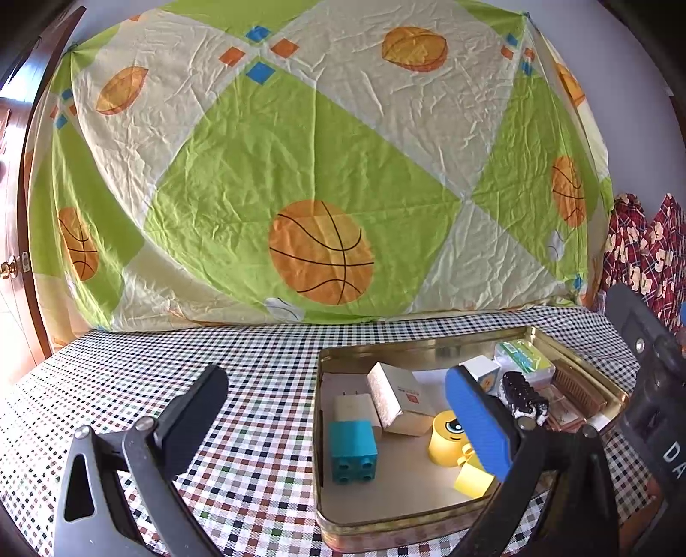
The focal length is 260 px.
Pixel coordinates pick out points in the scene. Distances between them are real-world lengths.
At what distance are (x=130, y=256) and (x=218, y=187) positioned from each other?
225 millimetres

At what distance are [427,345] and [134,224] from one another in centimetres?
50.4

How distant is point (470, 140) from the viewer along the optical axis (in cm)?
34.4

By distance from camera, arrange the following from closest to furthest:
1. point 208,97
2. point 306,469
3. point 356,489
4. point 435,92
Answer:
point 356,489 < point 306,469 < point 208,97 < point 435,92

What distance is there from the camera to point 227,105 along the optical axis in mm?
305

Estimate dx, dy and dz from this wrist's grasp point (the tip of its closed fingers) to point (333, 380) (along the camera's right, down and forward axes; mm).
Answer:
(-1, 60, 144)

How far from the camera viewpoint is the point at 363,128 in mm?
335

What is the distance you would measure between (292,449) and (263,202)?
0.32m

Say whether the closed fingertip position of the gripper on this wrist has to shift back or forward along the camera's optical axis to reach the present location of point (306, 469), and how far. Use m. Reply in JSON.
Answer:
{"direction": "forward", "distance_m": 0.044}

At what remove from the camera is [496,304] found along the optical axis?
0.43 m

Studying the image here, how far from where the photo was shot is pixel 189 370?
1.029ft

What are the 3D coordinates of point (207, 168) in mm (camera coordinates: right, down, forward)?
(-193, -189, 331)

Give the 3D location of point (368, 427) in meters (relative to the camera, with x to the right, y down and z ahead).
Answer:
(0.025, 0.101, 0.176)

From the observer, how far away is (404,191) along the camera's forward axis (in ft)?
1.20

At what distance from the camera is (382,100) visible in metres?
0.32

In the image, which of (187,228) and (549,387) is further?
(187,228)

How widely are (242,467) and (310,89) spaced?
1.563 feet

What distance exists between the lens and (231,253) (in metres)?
0.37

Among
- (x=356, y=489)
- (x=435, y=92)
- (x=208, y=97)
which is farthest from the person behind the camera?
(x=435, y=92)

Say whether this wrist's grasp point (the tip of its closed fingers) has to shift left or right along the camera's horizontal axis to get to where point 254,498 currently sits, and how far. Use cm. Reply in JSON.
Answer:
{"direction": "left", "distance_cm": 5.9}

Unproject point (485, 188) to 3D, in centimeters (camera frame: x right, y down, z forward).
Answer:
(25.6, -17.8, 36.7)

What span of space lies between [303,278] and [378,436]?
0.834ft

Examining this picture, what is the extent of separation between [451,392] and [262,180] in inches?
14.01

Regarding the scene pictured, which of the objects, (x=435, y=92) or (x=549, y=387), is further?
(x=435, y=92)

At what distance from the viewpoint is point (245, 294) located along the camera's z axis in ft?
1.34

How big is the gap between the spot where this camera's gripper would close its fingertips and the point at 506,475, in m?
0.10
